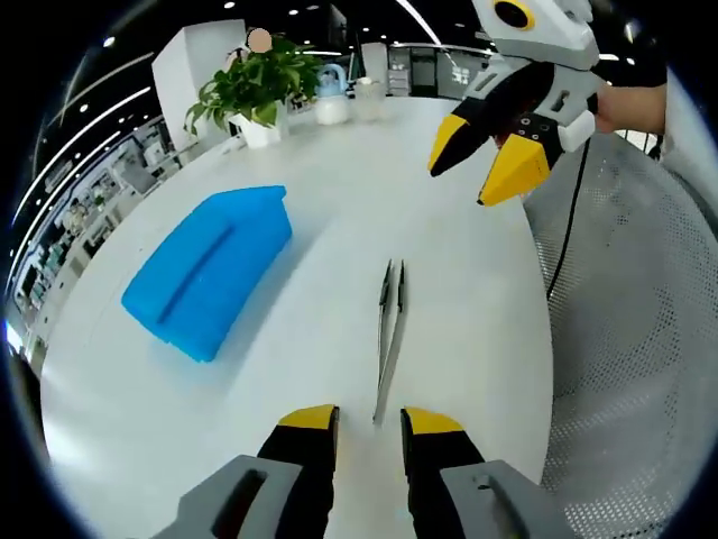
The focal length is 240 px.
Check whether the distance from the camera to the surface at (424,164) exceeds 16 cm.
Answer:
Yes
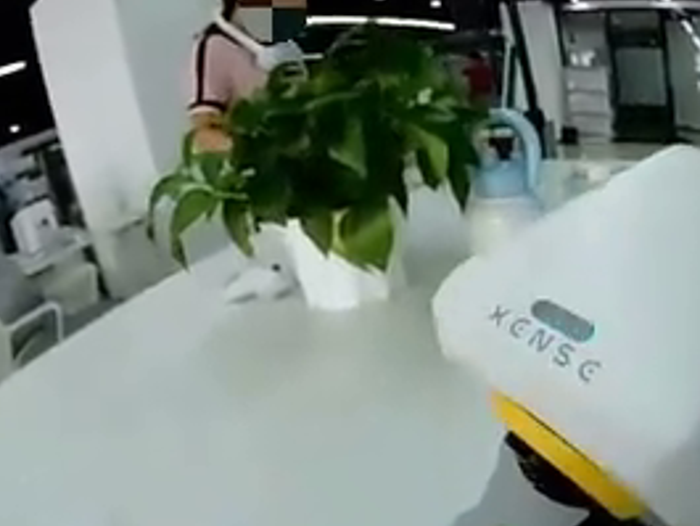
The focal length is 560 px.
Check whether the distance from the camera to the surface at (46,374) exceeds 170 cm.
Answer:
No
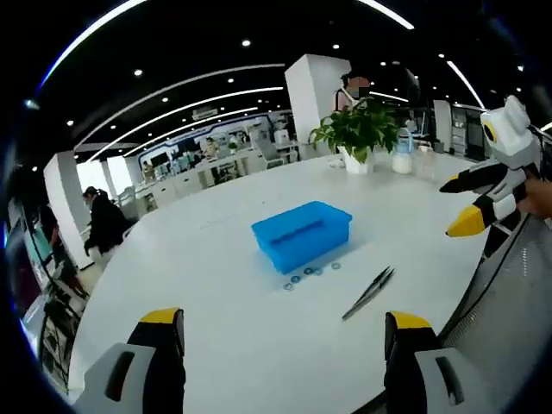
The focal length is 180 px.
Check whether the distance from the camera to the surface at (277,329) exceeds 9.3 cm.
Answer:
Yes
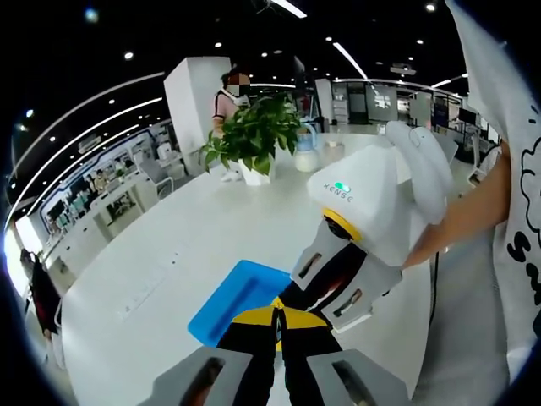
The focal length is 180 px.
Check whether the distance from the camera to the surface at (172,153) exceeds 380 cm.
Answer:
No
